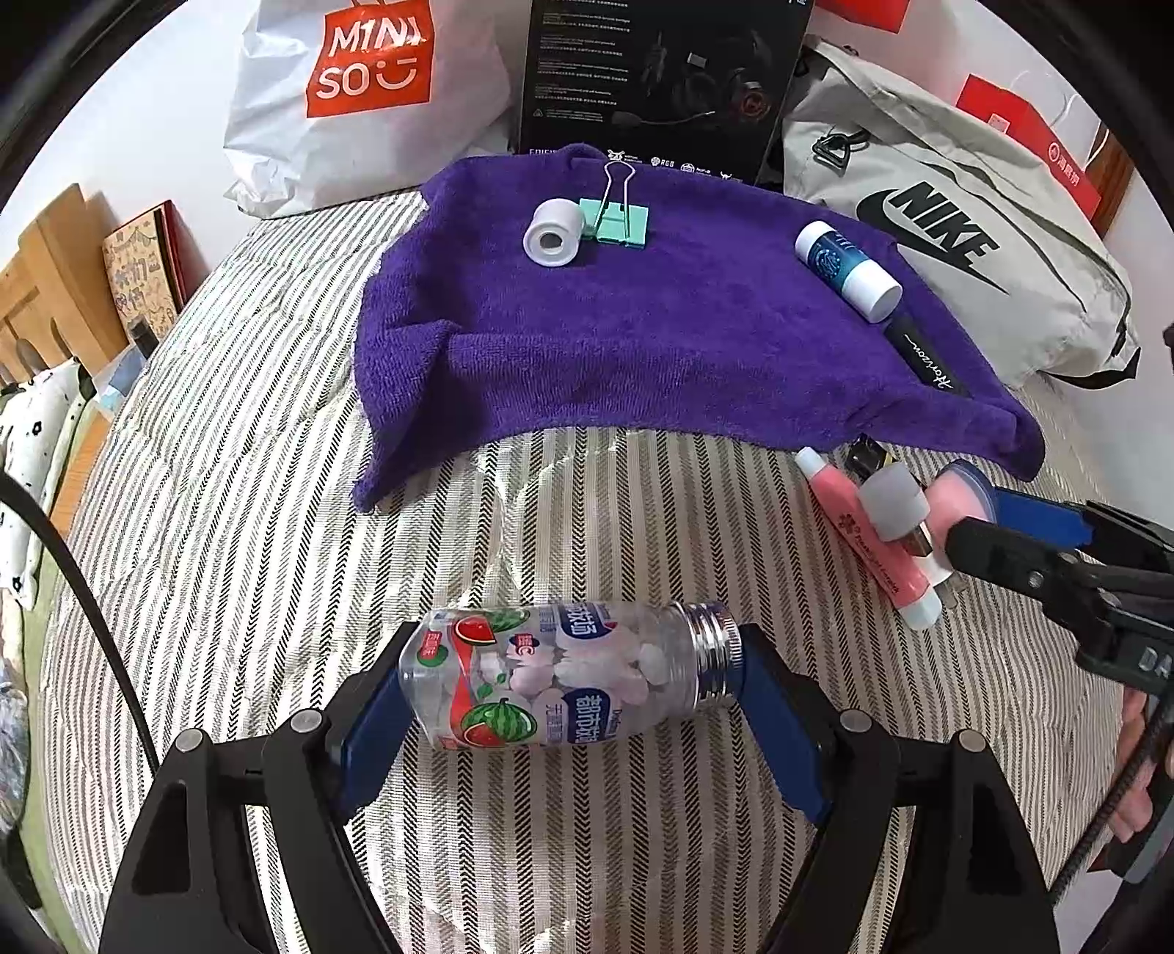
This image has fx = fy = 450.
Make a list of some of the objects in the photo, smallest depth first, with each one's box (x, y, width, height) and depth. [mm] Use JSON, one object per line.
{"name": "pink tube", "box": [795, 448, 147, 182], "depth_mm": 136}
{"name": "white tape roll", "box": [523, 198, 62, 69], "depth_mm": 203}
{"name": "purple towel", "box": [354, 146, 690, 363], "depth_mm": 203}
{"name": "white glue stick", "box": [795, 221, 108, 102], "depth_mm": 215}
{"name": "green binder clip", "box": [578, 160, 71, 88], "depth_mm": 224}

